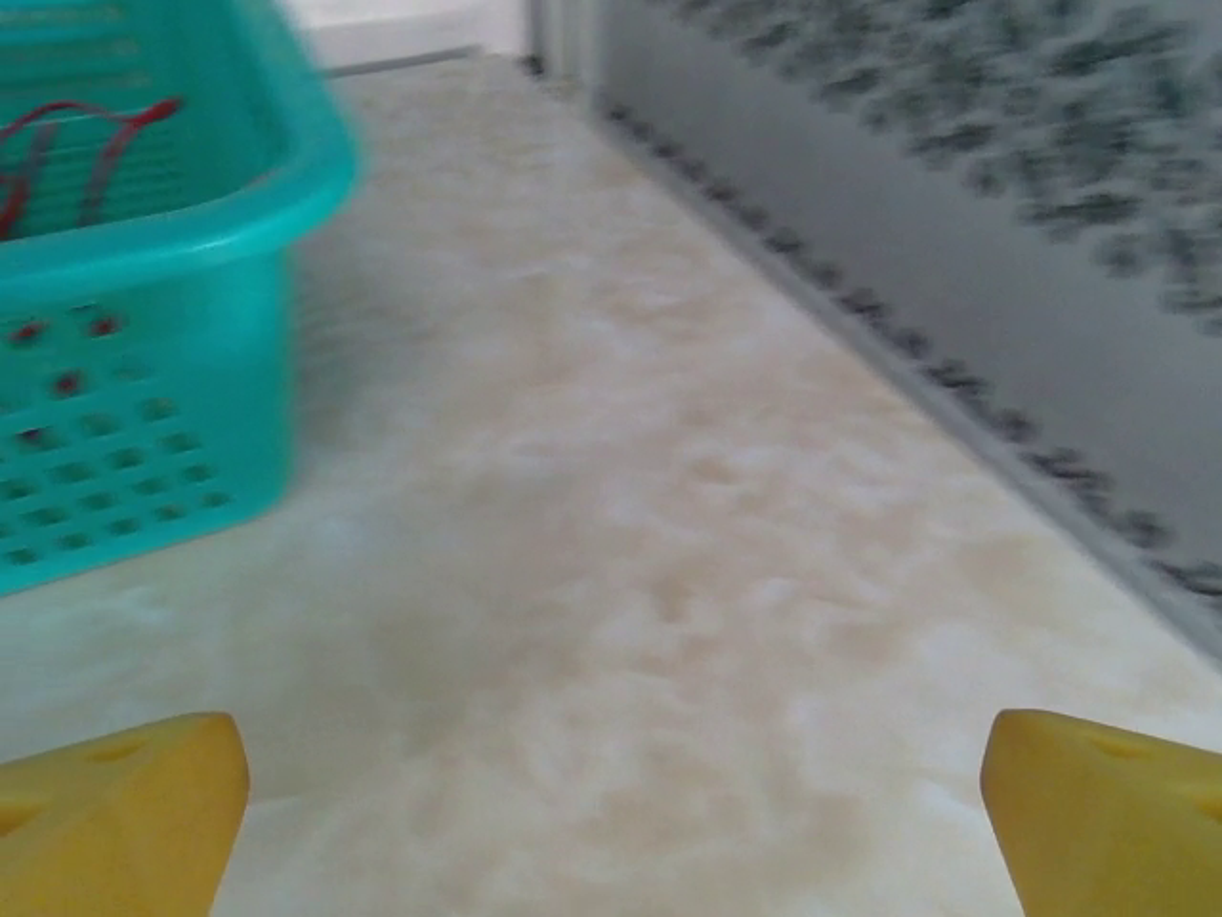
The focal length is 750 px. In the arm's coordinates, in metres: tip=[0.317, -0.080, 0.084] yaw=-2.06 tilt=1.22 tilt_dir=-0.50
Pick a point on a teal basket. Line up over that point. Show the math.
Teal basket: at (146, 342)
Going straight down, the gripper lands at: (605, 913)
Offset right in the picture ≈ -0.087 m
Offset up in the picture ≈ 0.074 m
Picture right, in the arm's axes = (cos(yaw), sin(yaw)) = (cos(-2.06), sin(-2.06)) = (-0.470, -0.883)
Picture up, in the arm's axes = (-sin(yaw), cos(yaw)) = (0.883, -0.470)
Move = offset right × picture right + offset up × picture up = -0.087 × (-0.470, -0.883) + 0.074 × (0.883, -0.470) = (0.106, 0.042) m
Goal = tip + move = (0.317, -0.080) + (0.106, 0.042) = (0.423, -0.038) m
Length of the move = √(0.106² + 0.042²) = 0.114 m
Already lined up (within 0.02 m)? 0.114 ≥ 0.02, so no
